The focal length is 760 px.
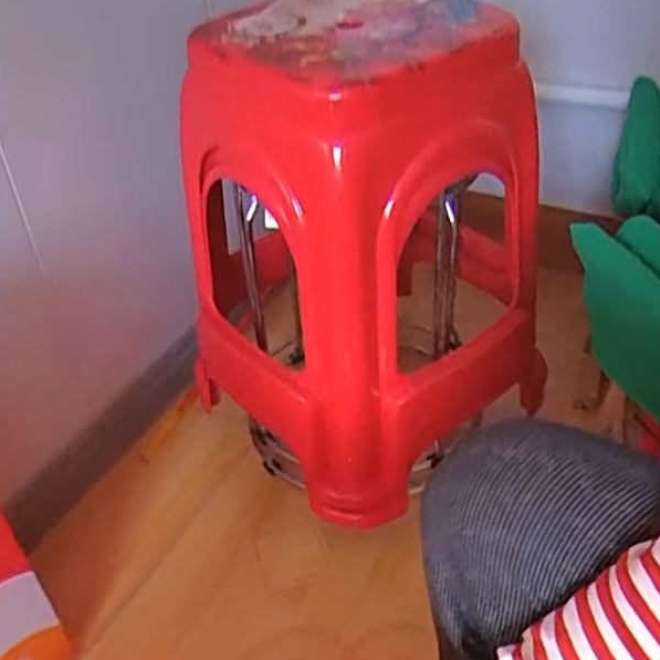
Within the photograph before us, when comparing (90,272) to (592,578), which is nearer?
(592,578)

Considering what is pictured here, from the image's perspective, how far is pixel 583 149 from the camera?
1.32 meters

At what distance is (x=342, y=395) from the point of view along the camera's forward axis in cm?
88.0

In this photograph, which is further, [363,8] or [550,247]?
[550,247]

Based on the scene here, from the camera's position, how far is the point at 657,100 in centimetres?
113.5

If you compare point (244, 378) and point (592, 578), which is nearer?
point (592, 578)

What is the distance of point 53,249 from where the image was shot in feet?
2.97

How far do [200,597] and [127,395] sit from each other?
0.34 meters

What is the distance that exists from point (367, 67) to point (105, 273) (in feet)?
1.68

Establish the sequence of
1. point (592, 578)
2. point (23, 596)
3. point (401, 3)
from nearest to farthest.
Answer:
point (592, 578) < point (23, 596) < point (401, 3)

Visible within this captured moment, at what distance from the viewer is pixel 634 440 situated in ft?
2.89

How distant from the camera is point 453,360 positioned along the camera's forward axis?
2.881 feet

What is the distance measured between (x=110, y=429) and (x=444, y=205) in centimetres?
61.7

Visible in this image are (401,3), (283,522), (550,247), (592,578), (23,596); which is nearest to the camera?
(592,578)

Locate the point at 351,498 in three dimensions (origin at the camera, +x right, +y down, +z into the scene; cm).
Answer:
(2.5, 19.9, 89.9)

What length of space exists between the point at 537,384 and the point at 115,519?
0.62m

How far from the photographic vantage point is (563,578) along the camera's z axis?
0.42 m

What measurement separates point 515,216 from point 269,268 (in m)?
0.40

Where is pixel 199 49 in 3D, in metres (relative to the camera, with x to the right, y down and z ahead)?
(-0.148, -0.318, 0.881)

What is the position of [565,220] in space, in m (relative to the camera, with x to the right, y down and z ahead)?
(0.423, -0.196, 1.379)

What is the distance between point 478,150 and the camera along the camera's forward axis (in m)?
0.80

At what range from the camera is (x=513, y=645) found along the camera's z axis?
1.412ft

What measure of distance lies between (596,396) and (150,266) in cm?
75.6
